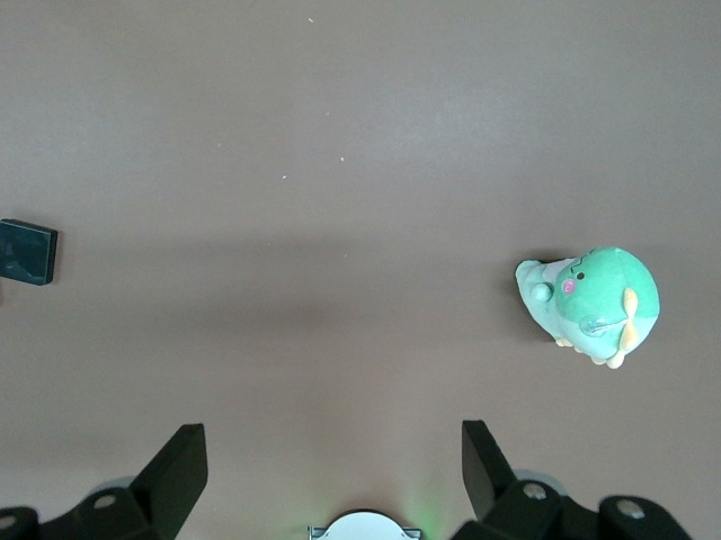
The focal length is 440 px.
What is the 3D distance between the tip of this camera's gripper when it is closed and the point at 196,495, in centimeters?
5.1

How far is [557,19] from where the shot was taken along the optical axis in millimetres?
551

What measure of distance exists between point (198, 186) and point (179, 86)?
133mm

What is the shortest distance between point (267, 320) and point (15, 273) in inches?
14.51

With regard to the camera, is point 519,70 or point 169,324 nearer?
point 519,70

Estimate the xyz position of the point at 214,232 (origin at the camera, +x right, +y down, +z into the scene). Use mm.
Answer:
(-212, -56, 620)

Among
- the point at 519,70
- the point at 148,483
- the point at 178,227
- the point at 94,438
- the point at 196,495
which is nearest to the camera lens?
the point at 148,483

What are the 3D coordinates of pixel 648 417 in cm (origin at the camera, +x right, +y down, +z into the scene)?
(44.0, 22.6, 66.7)

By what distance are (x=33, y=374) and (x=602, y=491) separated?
923 mm

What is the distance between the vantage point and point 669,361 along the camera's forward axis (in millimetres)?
646

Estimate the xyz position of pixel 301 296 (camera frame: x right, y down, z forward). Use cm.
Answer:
(-9.0, 3.6, 63.8)

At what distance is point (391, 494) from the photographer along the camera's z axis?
70.7 cm

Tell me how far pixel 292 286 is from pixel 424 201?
0.223 meters

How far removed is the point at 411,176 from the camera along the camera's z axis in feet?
1.961

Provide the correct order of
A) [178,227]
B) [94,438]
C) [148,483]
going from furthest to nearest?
[94,438] → [178,227] → [148,483]

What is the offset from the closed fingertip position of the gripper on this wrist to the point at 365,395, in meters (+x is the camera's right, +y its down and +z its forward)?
(0.014, 0.130, 0.506)

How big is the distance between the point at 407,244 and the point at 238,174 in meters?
0.254

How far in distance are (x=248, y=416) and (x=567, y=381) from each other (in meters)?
0.494

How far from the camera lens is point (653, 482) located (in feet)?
2.265

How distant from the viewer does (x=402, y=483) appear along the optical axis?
70.2cm

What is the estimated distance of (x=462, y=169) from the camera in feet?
1.950

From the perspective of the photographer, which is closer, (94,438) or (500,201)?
(500,201)

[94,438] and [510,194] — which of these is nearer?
[510,194]

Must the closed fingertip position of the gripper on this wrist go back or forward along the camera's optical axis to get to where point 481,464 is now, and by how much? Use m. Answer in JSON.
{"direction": "back", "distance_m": 0.041}

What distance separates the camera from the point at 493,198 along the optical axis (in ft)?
1.973

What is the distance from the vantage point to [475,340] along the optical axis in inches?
25.43

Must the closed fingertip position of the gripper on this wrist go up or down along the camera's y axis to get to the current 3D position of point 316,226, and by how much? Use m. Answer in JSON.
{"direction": "up", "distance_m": 0.123}
